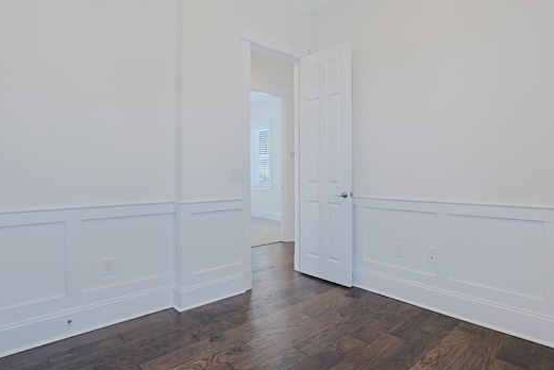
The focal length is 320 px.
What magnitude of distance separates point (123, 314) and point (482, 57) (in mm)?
3338

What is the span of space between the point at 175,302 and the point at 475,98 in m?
2.91

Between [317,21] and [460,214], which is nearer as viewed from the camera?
[460,214]

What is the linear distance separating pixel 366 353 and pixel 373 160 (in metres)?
1.68

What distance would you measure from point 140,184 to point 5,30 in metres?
1.26

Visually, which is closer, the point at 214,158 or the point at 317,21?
the point at 214,158

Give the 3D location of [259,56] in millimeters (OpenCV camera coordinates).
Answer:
(-242, -1932, 4779)

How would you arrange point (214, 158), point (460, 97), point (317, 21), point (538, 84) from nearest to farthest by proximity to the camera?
1. point (538, 84)
2. point (460, 97)
3. point (214, 158)
4. point (317, 21)

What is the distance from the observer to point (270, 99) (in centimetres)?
772

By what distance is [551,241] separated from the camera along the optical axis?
1.96 metres

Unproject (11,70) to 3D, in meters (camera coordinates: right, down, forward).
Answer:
(-1.66, -0.72, 2.13)

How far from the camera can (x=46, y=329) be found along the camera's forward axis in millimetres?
2286

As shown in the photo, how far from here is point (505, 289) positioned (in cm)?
218

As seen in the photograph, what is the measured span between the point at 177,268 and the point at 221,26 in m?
2.17

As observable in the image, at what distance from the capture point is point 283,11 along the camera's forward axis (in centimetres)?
332

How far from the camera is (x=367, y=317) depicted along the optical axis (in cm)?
249

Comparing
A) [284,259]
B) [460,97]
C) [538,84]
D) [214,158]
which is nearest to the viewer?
[538,84]

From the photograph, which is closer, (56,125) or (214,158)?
(56,125)

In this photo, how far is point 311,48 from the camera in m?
3.57

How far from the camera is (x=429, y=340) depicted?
2.12 metres

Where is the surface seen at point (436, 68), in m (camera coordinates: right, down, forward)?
(1.32, -0.96, 2.51)

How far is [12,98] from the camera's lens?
2147mm

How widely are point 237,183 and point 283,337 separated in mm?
1403
